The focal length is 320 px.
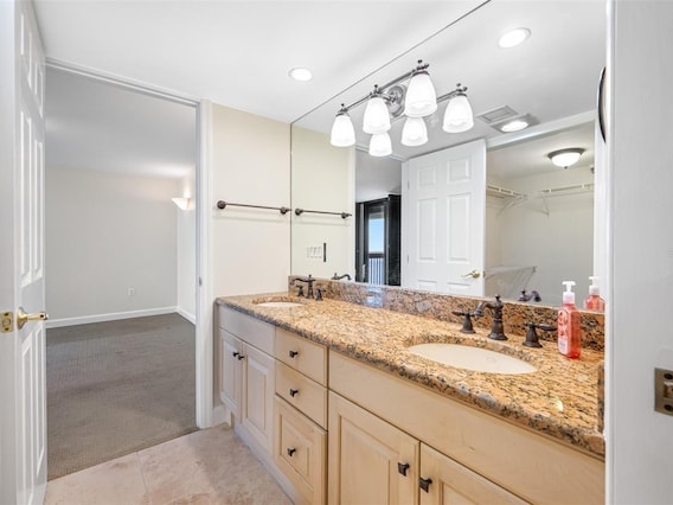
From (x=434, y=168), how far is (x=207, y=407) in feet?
6.63

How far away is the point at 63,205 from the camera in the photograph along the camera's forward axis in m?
4.44

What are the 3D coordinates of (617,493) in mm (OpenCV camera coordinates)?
(405, 348, 467)

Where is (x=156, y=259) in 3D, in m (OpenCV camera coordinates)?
(-2.96, 0.10, 5.23)

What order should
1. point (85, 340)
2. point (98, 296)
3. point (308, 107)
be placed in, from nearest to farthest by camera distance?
1. point (308, 107)
2. point (85, 340)
3. point (98, 296)

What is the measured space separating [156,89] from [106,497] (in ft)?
7.15

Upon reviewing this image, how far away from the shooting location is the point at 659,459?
0.43 meters

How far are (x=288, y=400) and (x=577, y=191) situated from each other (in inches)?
55.8

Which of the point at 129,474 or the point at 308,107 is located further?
the point at 308,107

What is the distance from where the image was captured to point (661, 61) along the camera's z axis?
0.43m

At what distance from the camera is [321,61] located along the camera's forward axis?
1675 mm

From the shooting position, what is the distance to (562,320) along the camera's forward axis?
40.5 inches

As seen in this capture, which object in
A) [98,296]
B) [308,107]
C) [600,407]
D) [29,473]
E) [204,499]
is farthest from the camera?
[98,296]

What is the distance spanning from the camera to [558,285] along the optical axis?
121 centimetres

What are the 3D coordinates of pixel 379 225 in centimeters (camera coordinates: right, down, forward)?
(26, -16, 193)

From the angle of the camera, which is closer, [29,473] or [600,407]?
[600,407]

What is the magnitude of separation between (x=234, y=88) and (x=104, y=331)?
396 centimetres

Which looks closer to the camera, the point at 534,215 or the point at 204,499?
the point at 534,215

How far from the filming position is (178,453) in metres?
1.82

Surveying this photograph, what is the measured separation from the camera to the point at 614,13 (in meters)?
0.46

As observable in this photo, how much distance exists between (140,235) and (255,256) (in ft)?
12.3

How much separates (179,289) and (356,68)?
486 centimetres

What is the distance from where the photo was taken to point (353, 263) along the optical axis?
2.13 m
